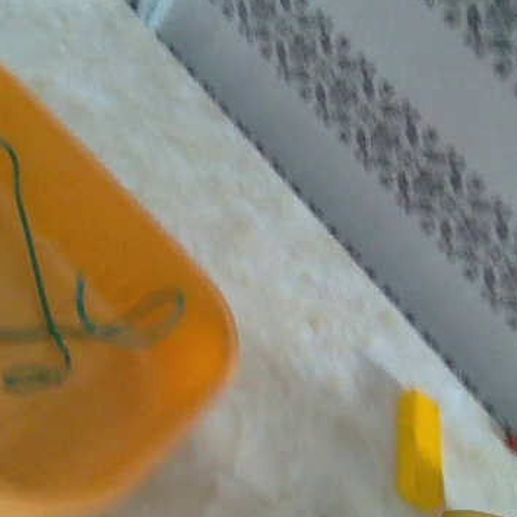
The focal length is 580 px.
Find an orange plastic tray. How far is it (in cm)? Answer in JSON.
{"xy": [53, 454], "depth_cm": 27.2}
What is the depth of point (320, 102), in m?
0.566
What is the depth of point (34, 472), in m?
0.263
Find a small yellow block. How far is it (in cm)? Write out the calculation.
Position in the image: (419, 414)
Opposite edges: (417, 391), (422, 510)
Span in pixels = √((422 − 417)² + (510 − 391)²) = 119 px
Physical span ≈ 8.8 cm
Distance = focal length × physical span ÷ span in pixels = 580 × 8.8 ÷ 119 = 42.9 cm
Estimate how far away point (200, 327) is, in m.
0.301
